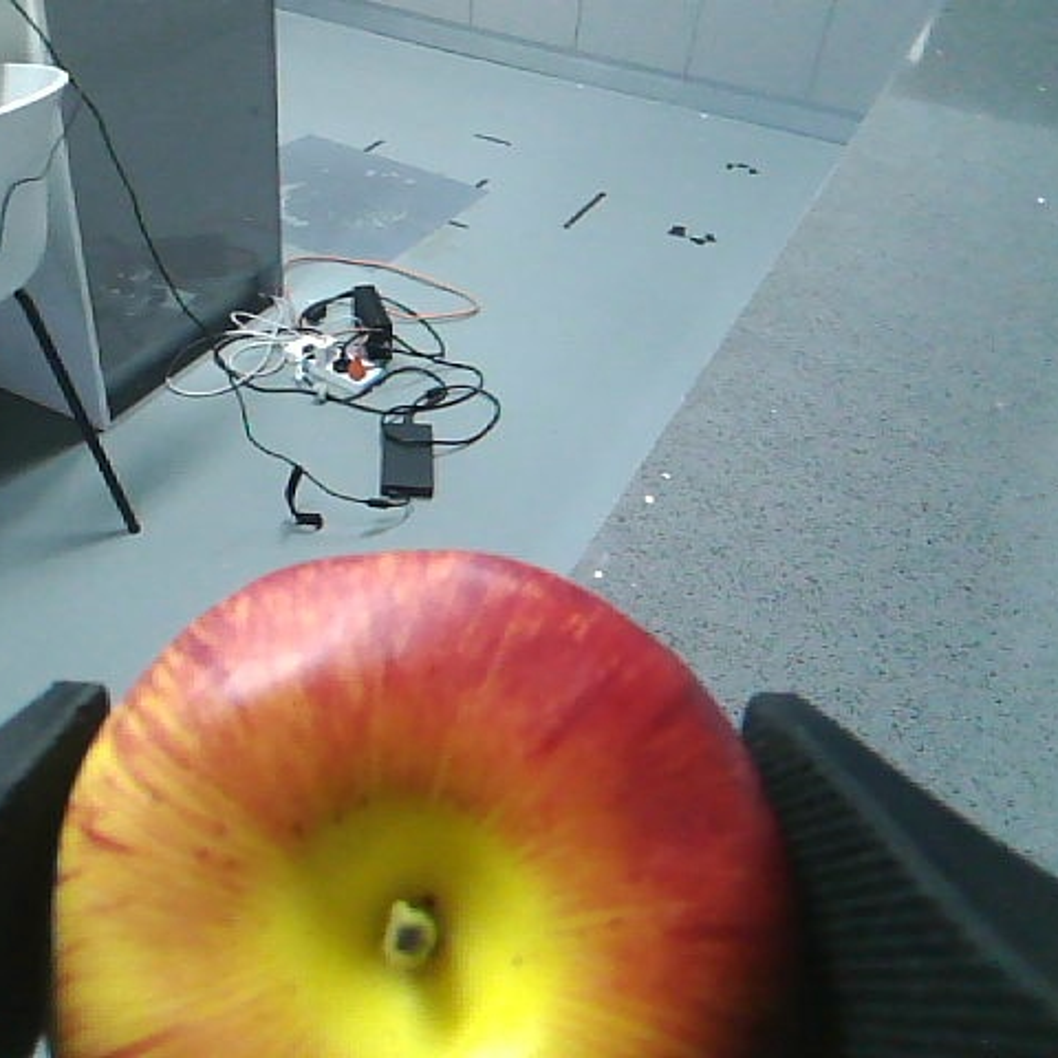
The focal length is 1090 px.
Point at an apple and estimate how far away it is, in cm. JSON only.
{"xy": [417, 805], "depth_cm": 9.6}
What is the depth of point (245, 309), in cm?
249.8
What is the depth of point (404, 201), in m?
3.03
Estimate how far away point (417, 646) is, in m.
0.10
